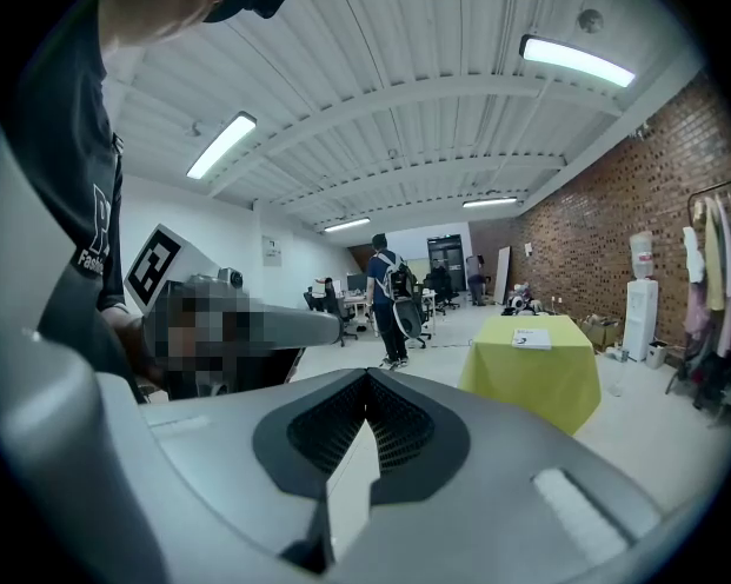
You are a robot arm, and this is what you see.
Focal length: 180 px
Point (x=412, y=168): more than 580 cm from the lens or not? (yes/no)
no
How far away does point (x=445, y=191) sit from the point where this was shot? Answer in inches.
132.8 in
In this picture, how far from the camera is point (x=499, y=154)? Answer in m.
1.948 m
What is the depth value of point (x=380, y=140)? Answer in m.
1.870 m
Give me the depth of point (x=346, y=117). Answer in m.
1.273 m
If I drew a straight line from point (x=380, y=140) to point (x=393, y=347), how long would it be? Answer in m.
2.702 m
